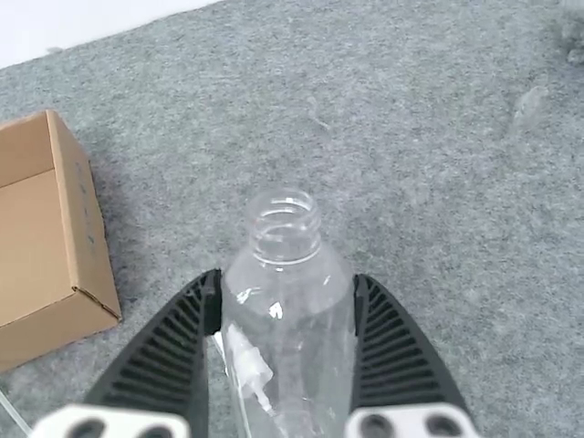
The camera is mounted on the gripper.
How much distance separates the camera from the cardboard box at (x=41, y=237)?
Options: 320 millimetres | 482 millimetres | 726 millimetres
320 millimetres
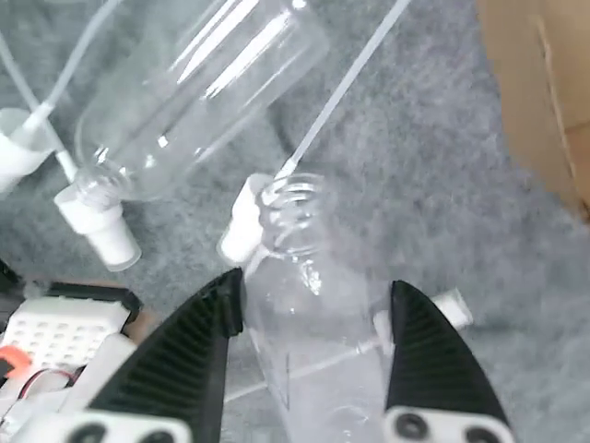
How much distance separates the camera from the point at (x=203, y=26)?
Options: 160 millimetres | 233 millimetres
160 millimetres
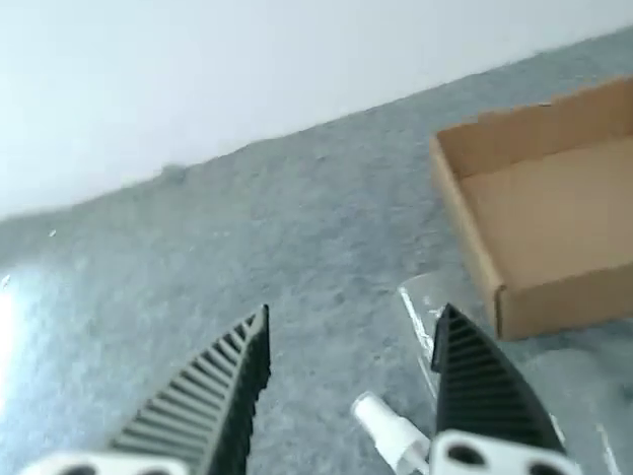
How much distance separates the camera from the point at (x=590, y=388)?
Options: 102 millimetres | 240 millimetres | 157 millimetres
240 millimetres
